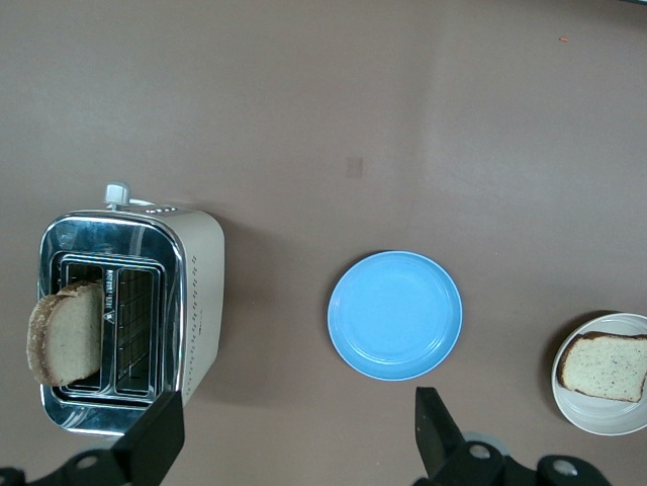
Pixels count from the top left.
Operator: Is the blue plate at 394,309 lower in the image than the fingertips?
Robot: no
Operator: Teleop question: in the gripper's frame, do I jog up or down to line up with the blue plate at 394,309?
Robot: down
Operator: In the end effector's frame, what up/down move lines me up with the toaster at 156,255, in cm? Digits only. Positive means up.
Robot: 3.3
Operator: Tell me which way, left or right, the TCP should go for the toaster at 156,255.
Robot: left
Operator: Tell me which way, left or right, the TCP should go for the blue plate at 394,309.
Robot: right
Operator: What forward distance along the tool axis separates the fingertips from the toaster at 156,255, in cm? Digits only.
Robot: 24.0
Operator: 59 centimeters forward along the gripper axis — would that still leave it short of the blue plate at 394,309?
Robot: no
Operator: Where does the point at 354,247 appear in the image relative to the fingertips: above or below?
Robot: above
